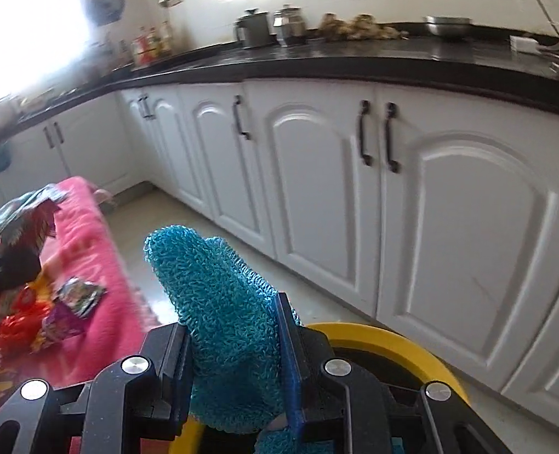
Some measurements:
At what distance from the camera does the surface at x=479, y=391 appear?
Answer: 66.0 centimetres.
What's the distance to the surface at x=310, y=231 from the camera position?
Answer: 90.2 centimetres.
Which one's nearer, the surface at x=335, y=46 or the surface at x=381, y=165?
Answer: The surface at x=381, y=165.
